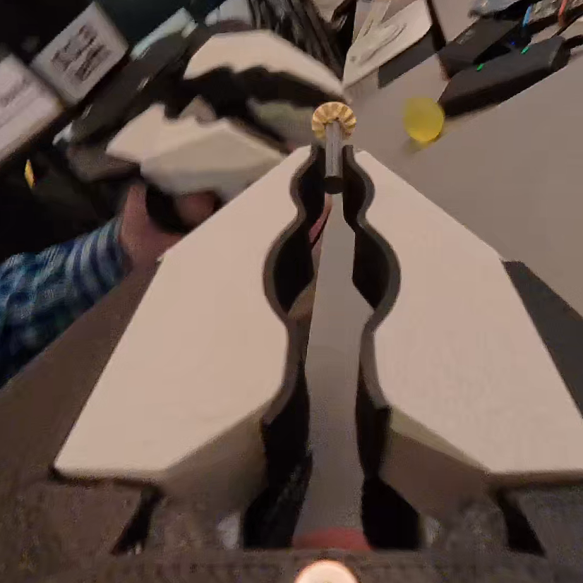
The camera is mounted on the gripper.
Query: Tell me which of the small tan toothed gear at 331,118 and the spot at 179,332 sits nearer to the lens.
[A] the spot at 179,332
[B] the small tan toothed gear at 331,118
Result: A
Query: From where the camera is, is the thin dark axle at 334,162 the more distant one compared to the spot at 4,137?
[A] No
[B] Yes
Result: A
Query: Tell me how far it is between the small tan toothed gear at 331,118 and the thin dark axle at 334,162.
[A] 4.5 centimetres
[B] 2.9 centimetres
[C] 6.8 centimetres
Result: B
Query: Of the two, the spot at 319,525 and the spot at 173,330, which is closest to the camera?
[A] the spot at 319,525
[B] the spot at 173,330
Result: B
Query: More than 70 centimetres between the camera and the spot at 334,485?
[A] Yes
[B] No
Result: B
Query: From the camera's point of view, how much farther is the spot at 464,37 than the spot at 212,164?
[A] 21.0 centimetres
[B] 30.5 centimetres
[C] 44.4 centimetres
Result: C
